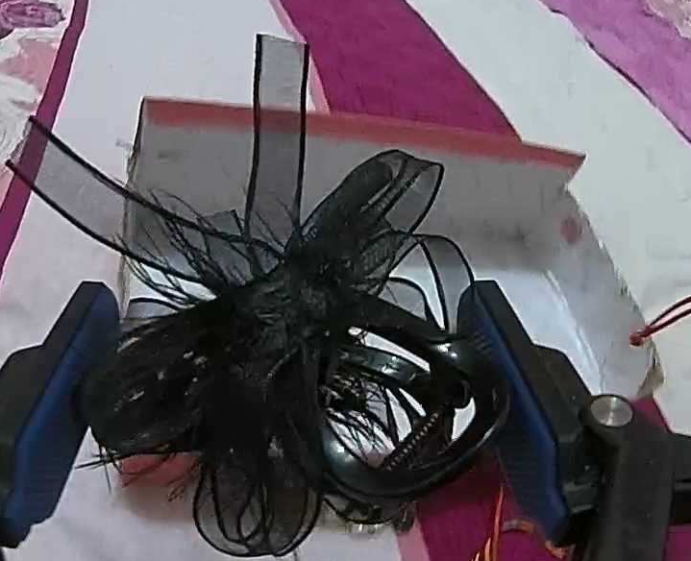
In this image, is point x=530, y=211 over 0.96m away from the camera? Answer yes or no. No.
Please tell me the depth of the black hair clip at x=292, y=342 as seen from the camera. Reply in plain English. The black hair clip at x=292, y=342 sits about 0.093m away.
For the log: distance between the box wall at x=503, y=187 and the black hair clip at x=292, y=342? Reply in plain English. About 0.295m apart.
